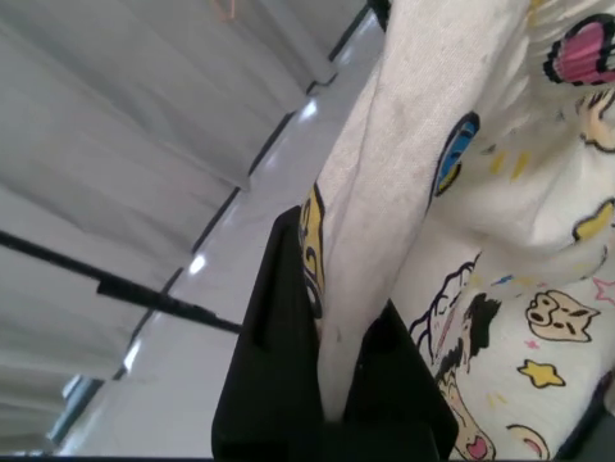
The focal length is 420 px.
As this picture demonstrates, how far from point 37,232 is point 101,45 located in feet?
2.038

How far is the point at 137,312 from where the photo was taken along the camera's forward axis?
1.663m

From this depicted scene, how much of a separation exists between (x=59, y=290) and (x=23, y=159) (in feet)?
1.583

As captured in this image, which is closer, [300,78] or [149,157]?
[149,157]

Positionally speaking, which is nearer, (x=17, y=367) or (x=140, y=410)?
(x=17, y=367)

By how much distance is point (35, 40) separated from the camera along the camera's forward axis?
3.453 feet

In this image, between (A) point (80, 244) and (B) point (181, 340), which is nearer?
(A) point (80, 244)

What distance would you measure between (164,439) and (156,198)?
0.868m

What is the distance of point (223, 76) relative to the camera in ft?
4.926

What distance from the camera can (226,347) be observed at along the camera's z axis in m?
1.455

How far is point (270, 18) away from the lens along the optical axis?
1.438 m

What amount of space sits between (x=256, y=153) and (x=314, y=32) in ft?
1.681

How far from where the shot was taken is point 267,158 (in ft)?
5.650

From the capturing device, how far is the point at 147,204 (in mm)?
1506

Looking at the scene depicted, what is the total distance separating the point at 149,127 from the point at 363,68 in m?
0.850

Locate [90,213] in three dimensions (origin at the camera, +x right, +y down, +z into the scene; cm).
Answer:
(-74.6, -5.9, 136.6)

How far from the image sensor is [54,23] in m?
1.073

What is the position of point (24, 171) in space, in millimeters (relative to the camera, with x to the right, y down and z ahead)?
(-855, -181, 1184)

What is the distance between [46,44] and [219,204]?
0.828 metres

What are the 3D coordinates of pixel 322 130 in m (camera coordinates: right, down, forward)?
(0.053, -0.390, 1.631)

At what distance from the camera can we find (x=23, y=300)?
1317 millimetres
